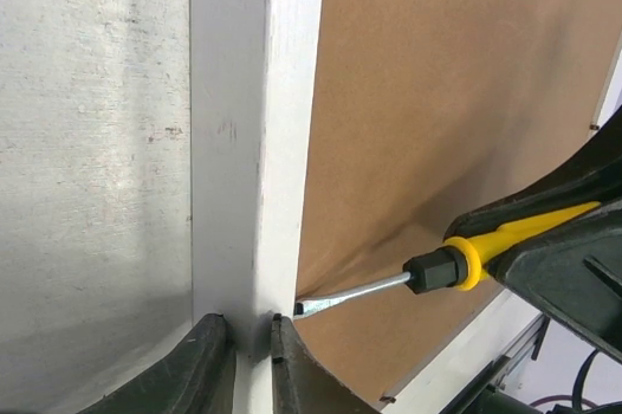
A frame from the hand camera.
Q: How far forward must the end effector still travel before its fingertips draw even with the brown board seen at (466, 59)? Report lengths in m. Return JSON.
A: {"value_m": 0.124}
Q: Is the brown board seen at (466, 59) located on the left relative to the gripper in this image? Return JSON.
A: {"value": false}
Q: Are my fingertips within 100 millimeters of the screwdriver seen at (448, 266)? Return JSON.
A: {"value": true}
